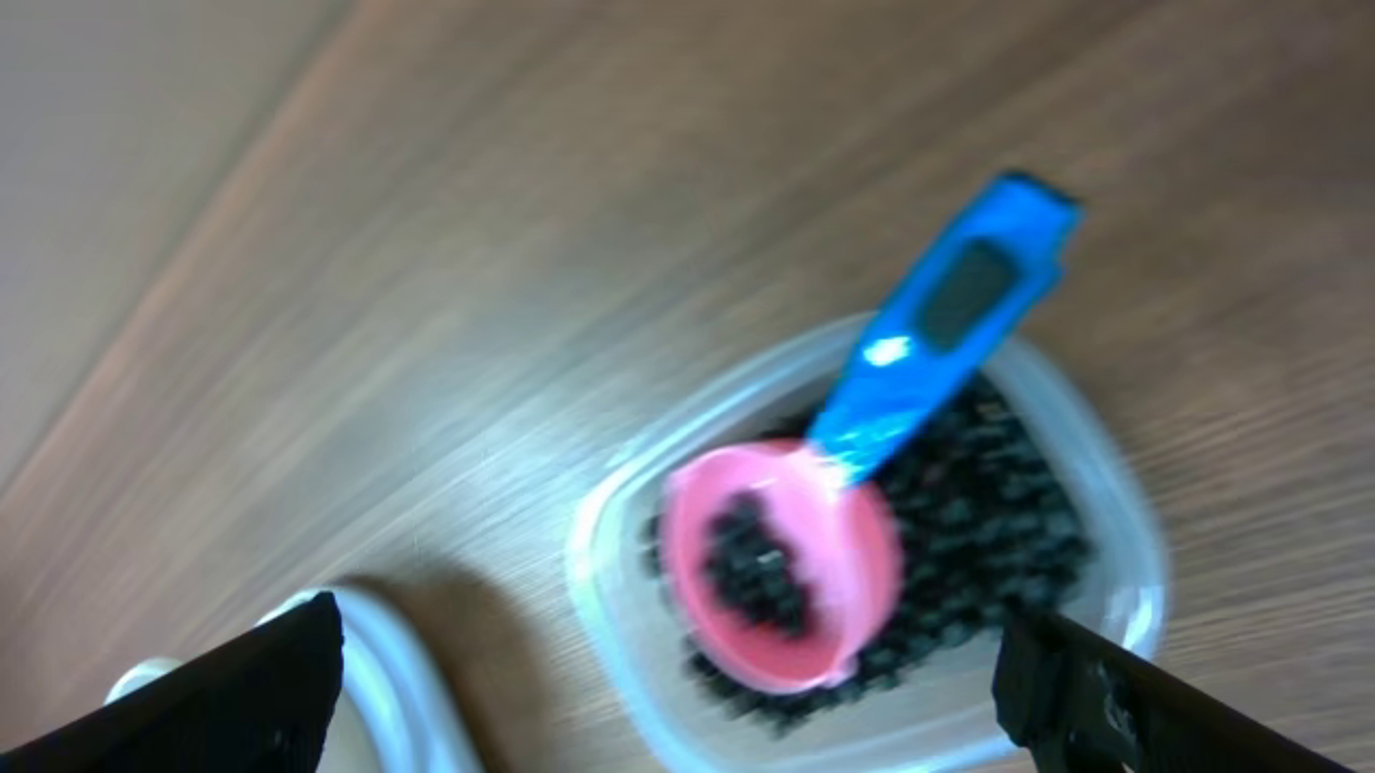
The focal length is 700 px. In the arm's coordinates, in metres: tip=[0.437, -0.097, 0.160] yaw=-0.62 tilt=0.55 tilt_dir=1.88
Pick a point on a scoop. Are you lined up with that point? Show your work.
Scoop: at (985, 271)
Going straight down, the gripper lands at: (848, 483)
Gap right in the picture ≈ 0.031 m
Gap up in the picture ≈ 0.053 m
Picture right, in the arm's axes = (cos(yaw), sin(yaw)) = (cos(-0.62), sin(-0.62)) = (0.814, -0.581)
Picture up, in the arm's axes = (-sin(yaw), cos(yaw)) = (0.581, 0.814)
Move = gap right * picture right + gap up * picture up = 0.031 * (0.814, -0.581) + 0.053 * (0.581, 0.814) = (0.056, 0.025) m
Target = tip + move = (0.437, -0.097) + (0.056, 0.025) = (0.493, -0.072) m
Length of the move = sqrt(0.056^2 + 0.025^2) = 0.061 m
Lined up (within 0.02 m)? 0.061 >= 0.02, so no
